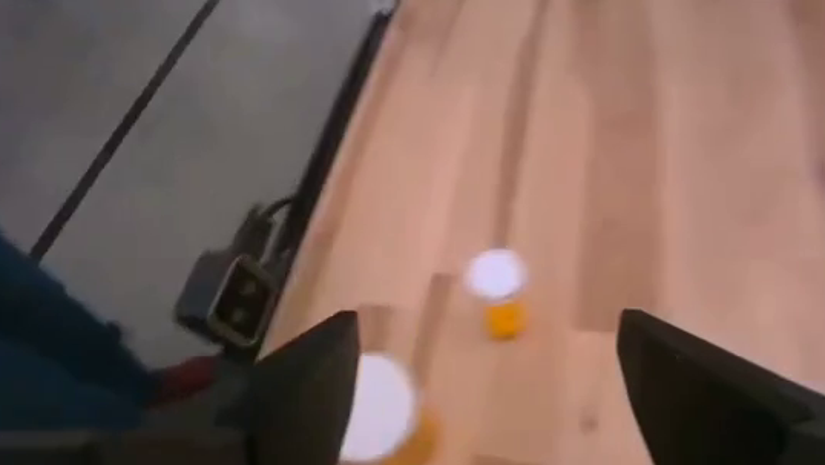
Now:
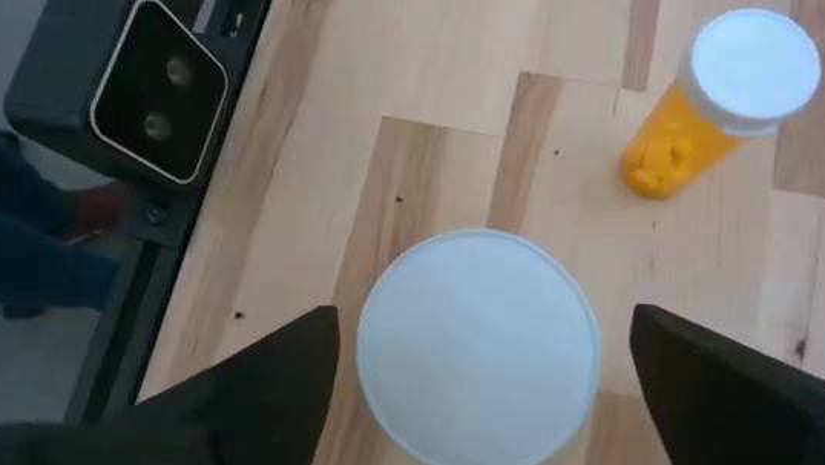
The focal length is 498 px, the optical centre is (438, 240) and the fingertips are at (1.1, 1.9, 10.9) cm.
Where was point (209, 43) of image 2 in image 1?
[269, 267]
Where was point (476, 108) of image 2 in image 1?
[407, 296]
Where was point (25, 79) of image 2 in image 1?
[185, 296]
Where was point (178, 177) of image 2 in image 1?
[248, 340]
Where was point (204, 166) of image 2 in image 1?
[260, 334]
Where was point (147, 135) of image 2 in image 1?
[234, 320]
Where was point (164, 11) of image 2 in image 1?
[248, 258]
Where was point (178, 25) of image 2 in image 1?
[254, 263]
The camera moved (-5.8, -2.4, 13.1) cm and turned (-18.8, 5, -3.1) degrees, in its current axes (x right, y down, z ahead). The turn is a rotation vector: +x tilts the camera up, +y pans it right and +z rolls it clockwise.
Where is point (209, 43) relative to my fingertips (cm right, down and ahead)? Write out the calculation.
Same point in image 1: (269, 267)
Lens distortion: small
With the camera's turn undone = (269, 267) rotated by (18.8, -5, 3.1) degrees = (214, 87)
Shift in y = 87 - 43 = 44 px
Pixels from centre = 87 - 240 = -153 px
Depth = (focal length · move down - pixels from centre · move ahead) / shift = (498 · (-2.4) - (-153) · 13.1) / 44 = (-1195.2 - (-2004.3)) / 44 = 809.1 / 44 = 18.4 cm
Right of the camera ≈ -8.6 cm
Down from the camera ≈ -7.4 cm
Offset = (right, down, depth) - fingertips = (-8.6, -7.4, 18.4) - (1.1, 1.9, 10.9) = (-9.7, -9.3, 7.5) cm
If I closed now, would that point be between the fingertips? no
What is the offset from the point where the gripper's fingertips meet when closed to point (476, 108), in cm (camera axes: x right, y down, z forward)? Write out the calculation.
Same point in image 1: (407, 296)
Lens distortion: small
With the camera's turn undone = (407, 296) rotated by (18.8, -5, 3.1) degrees = (363, 127)
Shift in x = 363 - 476 = -113 px
Pixels from centre = 363 - 438 = -75 px
Depth = (focal length · move right - pixels from centre · move ahead) / shift = (498 · (-5.8) - (-75) · 13.1) / (-113) = (-2888.4 - (-982.5)) / (-113) = -1905.9 / (-113) = 16.9 cm
Right of the camera = (x - centre x) · depth / focal length = (476 - 438) · 16.9 / 498 = 1.3 cm
Down from the camera = (y - centre y) · depth / focal length = (108 - 240) · 16.9 / 498 = -4.5 cm
Offset = (right, down, depth) - fingertips = (1.3, -4.5, 16.9) - (1.1, 1.9, 10.9) = (0.2, -6.4, 6.0) cm
If I closed now, would that point be between the fingertips? no
